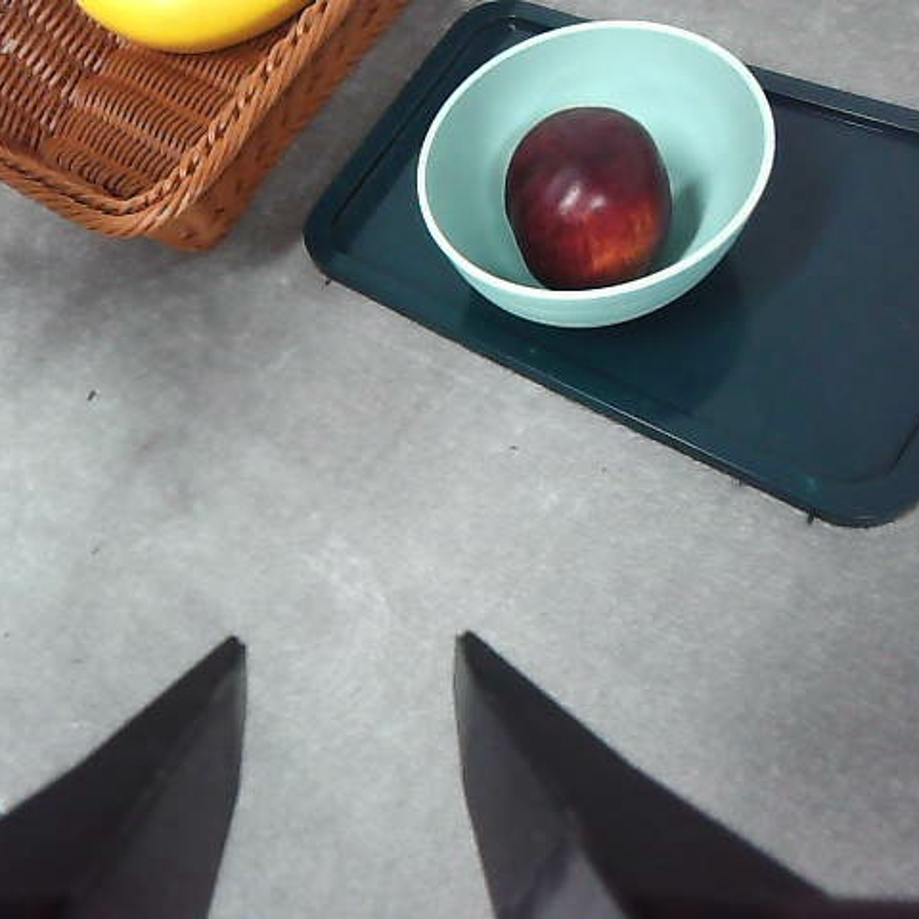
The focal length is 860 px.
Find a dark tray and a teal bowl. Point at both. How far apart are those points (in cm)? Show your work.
Dark tray: at (793, 372), depth ~ 31.0 cm
Teal bowl: at (703, 110), depth ~ 31.9 cm
Difference across the image ~ 10.1 cm
Depth difference = 31.9 - 31.0 = 0.9 cm
Straight-line distance = sqrt(difference across the image**2 + depth difference**2) = sqrt(10.1**2 + 0.9**2) = 10.1 cm
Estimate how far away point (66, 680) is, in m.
0.348
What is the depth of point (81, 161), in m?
0.449
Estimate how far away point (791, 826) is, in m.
0.260
